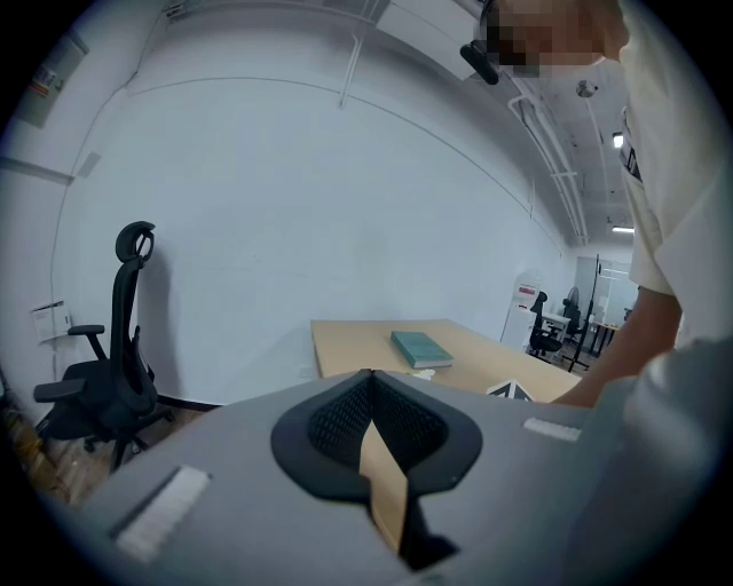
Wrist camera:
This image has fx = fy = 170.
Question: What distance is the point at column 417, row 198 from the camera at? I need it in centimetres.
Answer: Roughly 101.8 cm

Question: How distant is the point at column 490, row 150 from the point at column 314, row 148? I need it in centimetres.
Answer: Roughly 169.9 cm

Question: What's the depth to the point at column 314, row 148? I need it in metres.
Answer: Roughly 0.743 m

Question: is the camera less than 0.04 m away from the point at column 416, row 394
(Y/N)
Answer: N

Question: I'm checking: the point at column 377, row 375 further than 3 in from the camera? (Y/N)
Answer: Y

